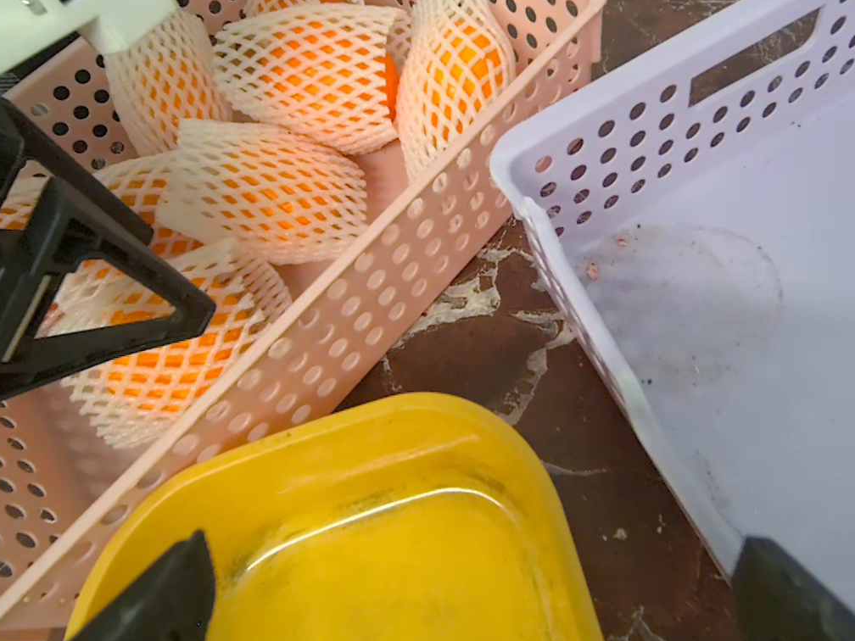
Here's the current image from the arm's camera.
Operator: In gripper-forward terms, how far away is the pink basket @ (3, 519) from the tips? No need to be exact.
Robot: roughly 4 in
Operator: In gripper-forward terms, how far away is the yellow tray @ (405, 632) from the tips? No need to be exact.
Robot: roughly 3 in
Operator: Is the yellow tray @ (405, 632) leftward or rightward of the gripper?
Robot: left
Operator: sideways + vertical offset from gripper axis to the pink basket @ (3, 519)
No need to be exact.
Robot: left: 8 in; down: 4 in
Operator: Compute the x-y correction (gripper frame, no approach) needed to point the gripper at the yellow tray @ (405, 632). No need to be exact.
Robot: left: 1 in; down: 5 in
